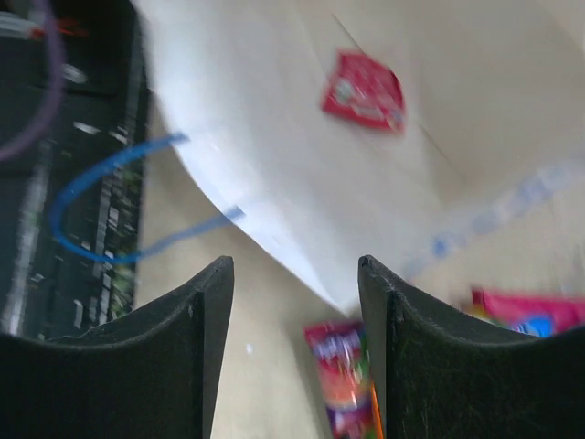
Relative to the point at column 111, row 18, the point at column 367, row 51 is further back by 3.0 inches.
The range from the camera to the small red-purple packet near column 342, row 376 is 11.3 inches.
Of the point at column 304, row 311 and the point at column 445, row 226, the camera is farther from the point at column 445, row 226.
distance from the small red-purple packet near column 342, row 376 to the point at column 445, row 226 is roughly 7.9 inches
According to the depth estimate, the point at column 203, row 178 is 10.5 inches from the camera.
